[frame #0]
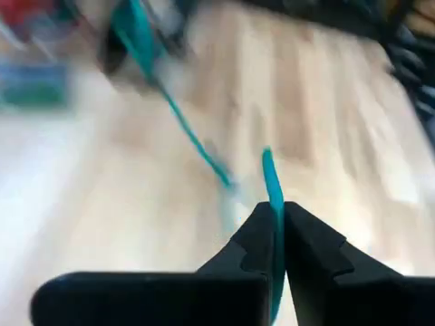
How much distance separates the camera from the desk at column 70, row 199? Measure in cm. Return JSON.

{"estimate_cm": 25.6}

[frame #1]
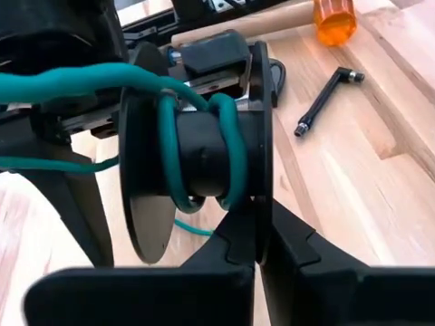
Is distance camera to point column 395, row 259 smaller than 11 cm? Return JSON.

{"estimate": false}

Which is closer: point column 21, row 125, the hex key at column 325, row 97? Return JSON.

{"estimate": "point column 21, row 125"}

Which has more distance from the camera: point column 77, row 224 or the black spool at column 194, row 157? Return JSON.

{"estimate": "point column 77, row 224"}

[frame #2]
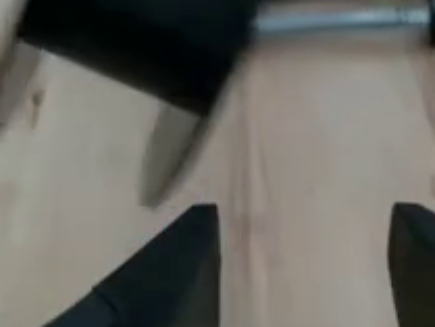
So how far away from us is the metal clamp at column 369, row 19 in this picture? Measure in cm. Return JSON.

{"estimate_cm": 39.0}

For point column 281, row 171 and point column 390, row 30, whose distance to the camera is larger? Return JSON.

{"estimate": "point column 390, row 30"}

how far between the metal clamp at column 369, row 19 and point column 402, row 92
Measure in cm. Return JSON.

{"estimate_cm": 5.5}

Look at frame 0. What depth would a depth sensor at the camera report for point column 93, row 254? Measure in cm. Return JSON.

{"estimate_cm": 23.1}

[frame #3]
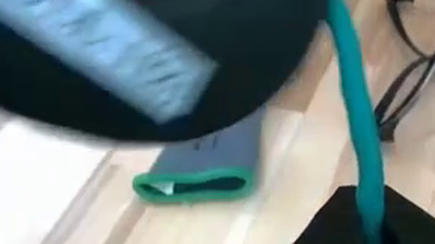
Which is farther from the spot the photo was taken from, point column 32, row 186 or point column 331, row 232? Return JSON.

{"estimate": "point column 32, row 186"}

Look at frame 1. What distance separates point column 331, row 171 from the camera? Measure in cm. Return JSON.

{"estimate_cm": 28.1}

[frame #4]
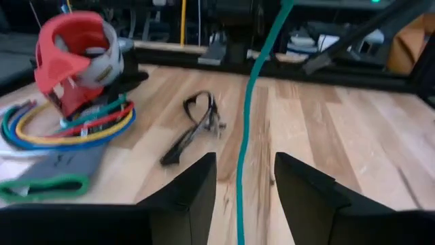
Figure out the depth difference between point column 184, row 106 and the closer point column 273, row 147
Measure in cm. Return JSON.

{"estimate_cm": 6.6}

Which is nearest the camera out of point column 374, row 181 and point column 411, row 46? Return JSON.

{"estimate": "point column 374, row 181"}

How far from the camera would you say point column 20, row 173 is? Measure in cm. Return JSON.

{"estimate_cm": 23.2}

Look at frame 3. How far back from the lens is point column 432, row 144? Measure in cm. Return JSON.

{"estimate_cm": 28.3}

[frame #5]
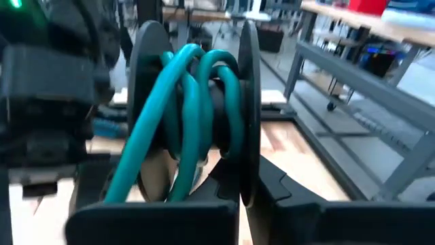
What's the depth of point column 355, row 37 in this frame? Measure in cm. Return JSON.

{"estimate_cm": 160.2}

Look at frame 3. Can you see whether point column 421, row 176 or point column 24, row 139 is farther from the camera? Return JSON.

{"estimate": "point column 24, row 139"}

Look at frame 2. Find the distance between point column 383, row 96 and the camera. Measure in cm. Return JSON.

{"estimate_cm": 36.4}

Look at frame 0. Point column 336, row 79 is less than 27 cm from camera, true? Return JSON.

{"estimate": false}

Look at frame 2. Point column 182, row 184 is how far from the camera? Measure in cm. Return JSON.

{"estimate_cm": 34.8}

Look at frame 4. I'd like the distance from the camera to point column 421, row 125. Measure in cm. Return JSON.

{"estimate_cm": 34.4}

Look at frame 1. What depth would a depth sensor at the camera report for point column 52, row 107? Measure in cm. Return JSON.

{"estimate_cm": 15.0}

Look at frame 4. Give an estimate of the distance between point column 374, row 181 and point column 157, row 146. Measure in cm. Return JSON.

{"estimate_cm": 25.6}

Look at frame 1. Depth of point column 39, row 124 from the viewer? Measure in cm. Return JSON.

{"estimate_cm": 14.8}

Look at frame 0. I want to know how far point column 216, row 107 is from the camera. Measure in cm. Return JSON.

{"estimate_cm": 35.8}

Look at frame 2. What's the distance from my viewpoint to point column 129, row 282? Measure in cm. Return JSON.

{"estimate_cm": 7.7}

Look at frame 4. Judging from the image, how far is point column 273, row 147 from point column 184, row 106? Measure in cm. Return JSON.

{"estimate_cm": 15.3}

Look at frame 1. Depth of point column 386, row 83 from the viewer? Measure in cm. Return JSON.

{"estimate_cm": 32.0}

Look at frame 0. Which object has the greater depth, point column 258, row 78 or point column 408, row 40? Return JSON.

{"estimate": "point column 408, row 40"}

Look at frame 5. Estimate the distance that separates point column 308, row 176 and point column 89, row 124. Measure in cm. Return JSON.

{"estimate_cm": 42.4}

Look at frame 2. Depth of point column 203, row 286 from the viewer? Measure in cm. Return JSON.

{"estimate_cm": 8.2}

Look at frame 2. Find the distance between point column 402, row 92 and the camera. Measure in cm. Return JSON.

{"estimate_cm": 36.2}

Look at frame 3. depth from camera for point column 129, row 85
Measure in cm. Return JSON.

{"estimate_cm": 7.1}

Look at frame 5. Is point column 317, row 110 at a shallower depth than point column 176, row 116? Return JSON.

{"estimate": false}

